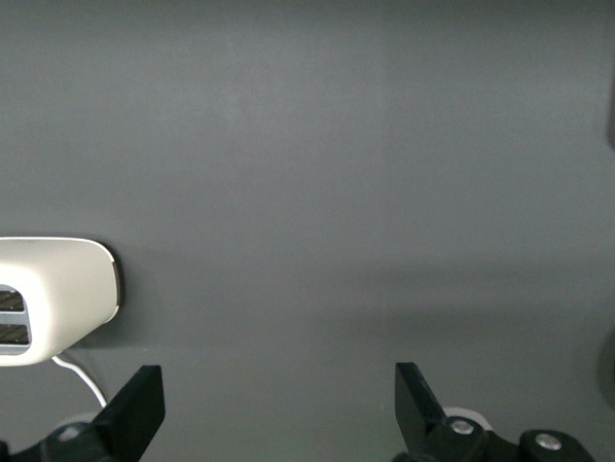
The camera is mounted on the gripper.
<question>does the camera sit more than 500 mm from the surface at [406, 354]
True or false?</question>
<answer>True</answer>
<question>From where this photo was taken, how far away is the surface at [77, 84] in mm?</question>
<answer>568 mm</answer>
<question>How far off is the surface at [142, 74] from the surface at [77, 84] in mm?</question>
<answer>97 mm</answer>
<question>When you look at this photo, can you tell me which of the two, the surface at [23, 445] or the surface at [142, 74], is positioned farther away from the camera that took it?</question>
<answer>The surface at [23, 445]</answer>
<question>Check whether the distance from the camera to the surface at [53, 67] is below 1300 mm. True or false?</question>
<answer>True</answer>
<question>Distance of the surface at [160, 461] from the lens in mm?</question>
<answer>661 mm</answer>
<question>Can you tell how far the surface at [143, 335] is from the camera in mm?</question>
<answer>626 mm</answer>
